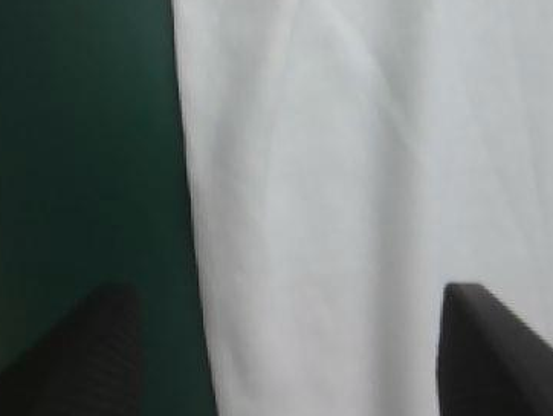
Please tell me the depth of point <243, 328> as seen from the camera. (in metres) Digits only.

0.235

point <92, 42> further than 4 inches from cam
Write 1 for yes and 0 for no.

1

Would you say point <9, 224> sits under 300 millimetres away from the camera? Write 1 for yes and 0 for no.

1

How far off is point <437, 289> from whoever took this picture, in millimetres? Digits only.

240

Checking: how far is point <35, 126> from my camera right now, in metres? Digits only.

0.224

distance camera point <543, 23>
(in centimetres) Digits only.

23.6

